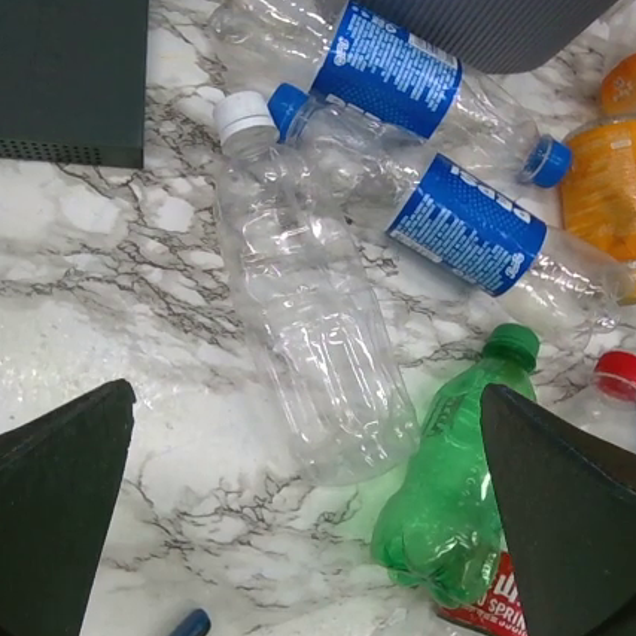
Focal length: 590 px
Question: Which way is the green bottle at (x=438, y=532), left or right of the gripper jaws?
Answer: Right.

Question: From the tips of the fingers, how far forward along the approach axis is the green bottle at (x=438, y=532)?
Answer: 1.7 cm.

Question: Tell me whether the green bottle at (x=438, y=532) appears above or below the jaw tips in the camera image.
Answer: Below.

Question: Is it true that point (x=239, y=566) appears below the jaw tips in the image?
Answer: Yes.

